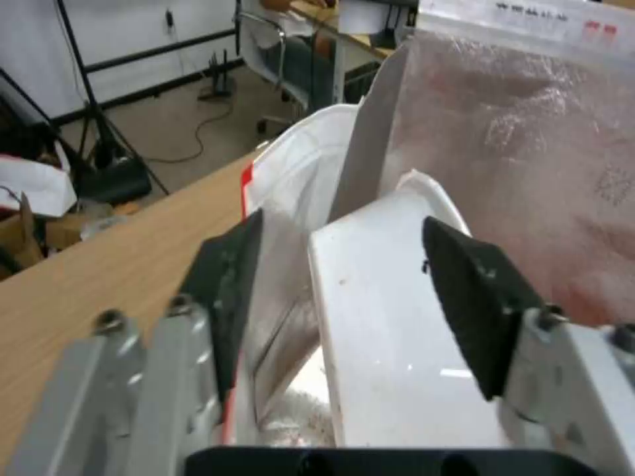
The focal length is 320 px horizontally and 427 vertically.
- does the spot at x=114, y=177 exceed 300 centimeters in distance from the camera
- no
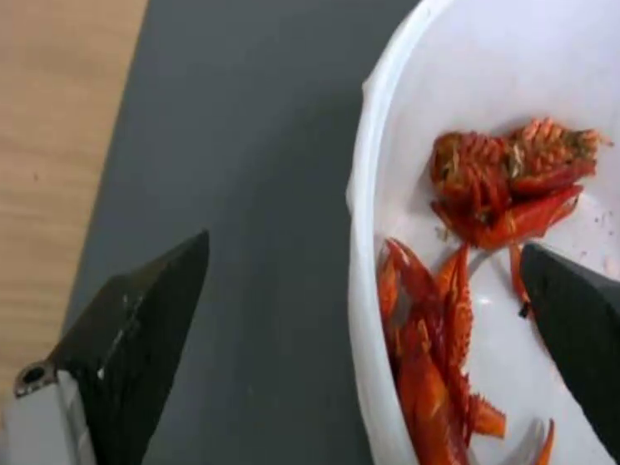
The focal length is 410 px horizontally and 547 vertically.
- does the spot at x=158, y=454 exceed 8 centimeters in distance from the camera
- yes
